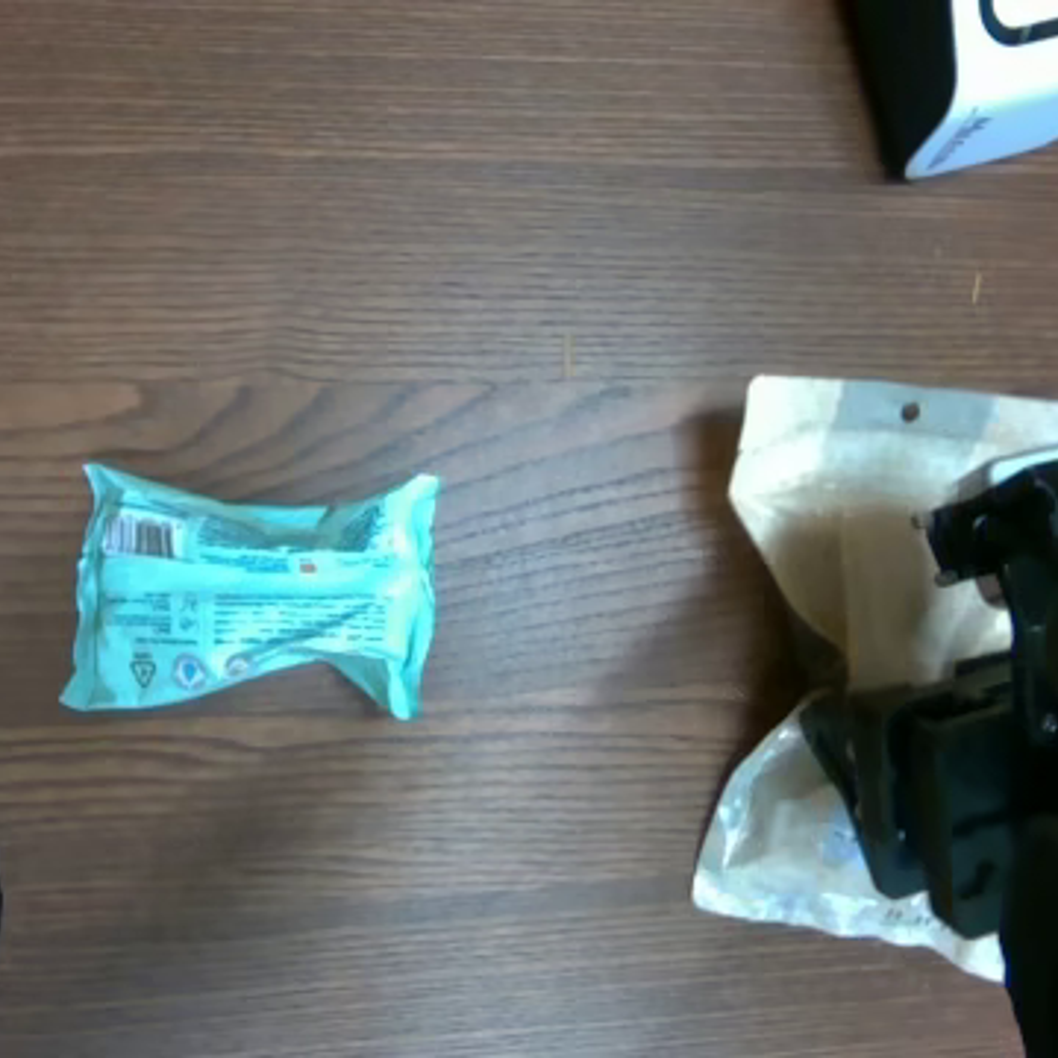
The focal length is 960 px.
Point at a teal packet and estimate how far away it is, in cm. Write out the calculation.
Pixel: (230, 592)
Opposite edges: (78, 587), (434, 599)
Size in the image = √((434 − 78)² + (599 − 587)²) = 356 px
True size ≈ 12.3 cm
Depth = focal length × true size ÷ size in the image = 960 × 12.3 ÷ 356 = 33.2 cm
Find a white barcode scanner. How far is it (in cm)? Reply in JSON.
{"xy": [988, 72], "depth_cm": 34.7}
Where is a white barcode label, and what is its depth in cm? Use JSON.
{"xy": [139, 533], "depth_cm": 32.2}
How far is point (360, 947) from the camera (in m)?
0.347
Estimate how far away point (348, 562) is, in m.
0.322
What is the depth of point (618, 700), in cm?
36.9
